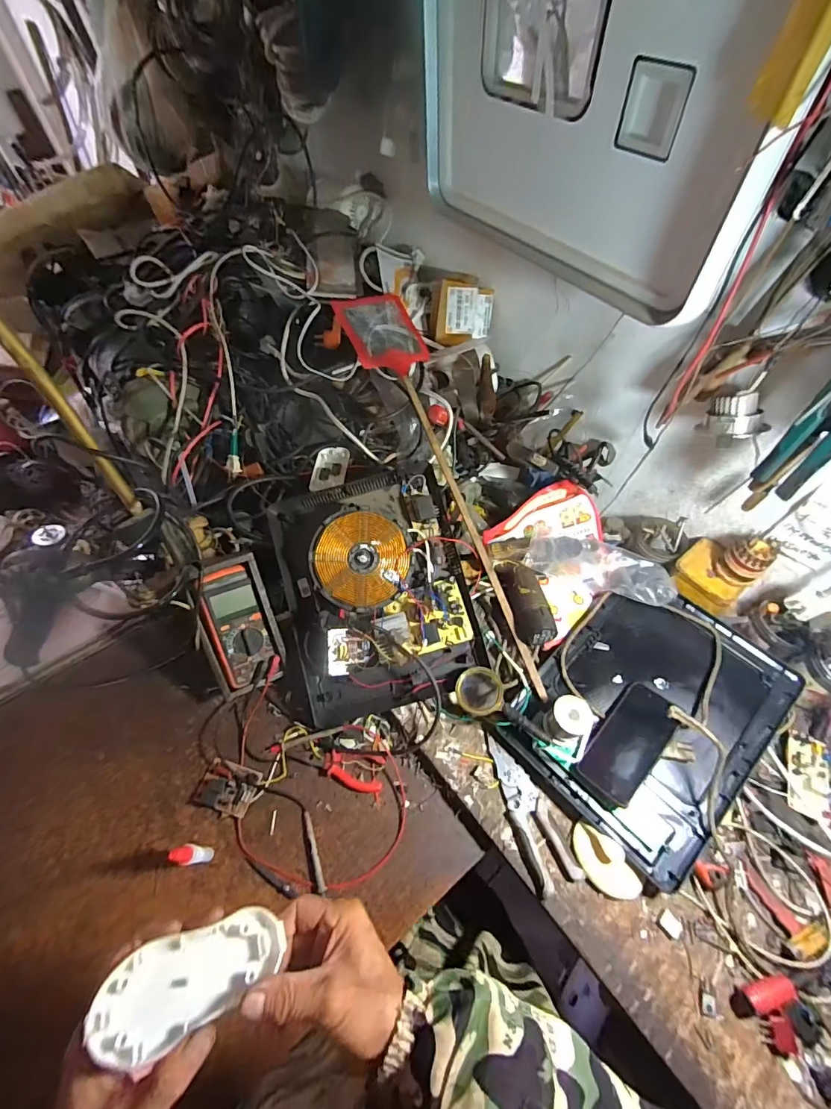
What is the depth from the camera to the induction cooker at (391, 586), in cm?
69.2
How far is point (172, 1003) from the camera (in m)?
0.309
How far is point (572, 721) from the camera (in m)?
0.601
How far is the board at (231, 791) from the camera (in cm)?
62.4
